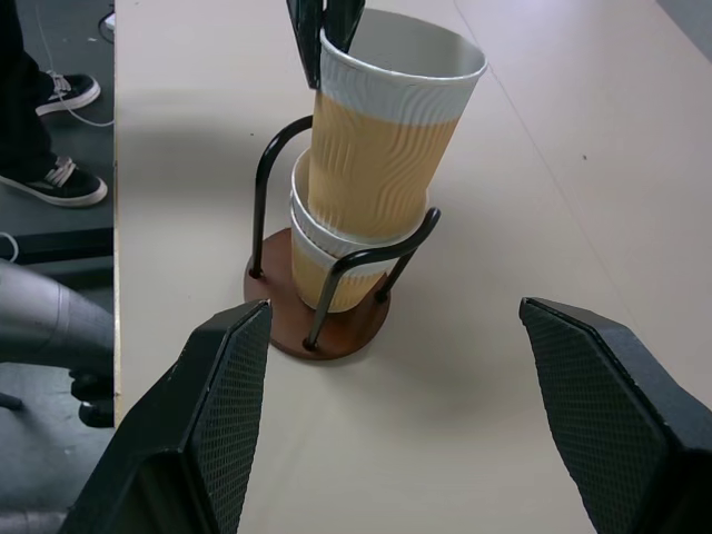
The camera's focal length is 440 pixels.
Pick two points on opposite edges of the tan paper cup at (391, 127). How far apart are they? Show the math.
Physical span ≈ 5.6 cm
Opposite edges: (314, 113), (450, 138)
Span in the image = √((450 − 314)² + (138 − 113)²) = 138 px
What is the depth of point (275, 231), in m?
0.335
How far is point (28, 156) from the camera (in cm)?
100.0
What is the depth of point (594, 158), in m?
0.461
